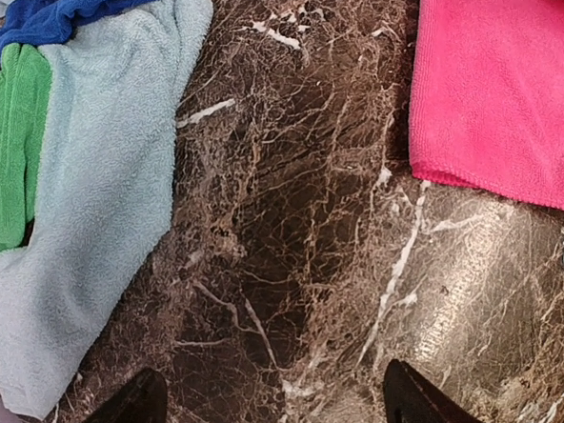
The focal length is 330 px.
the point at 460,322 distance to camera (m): 0.165
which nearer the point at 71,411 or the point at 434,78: point at 434,78
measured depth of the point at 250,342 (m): 0.183
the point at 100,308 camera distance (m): 0.184
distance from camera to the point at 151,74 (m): 0.175
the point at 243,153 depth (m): 0.191
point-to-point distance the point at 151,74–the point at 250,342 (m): 0.172
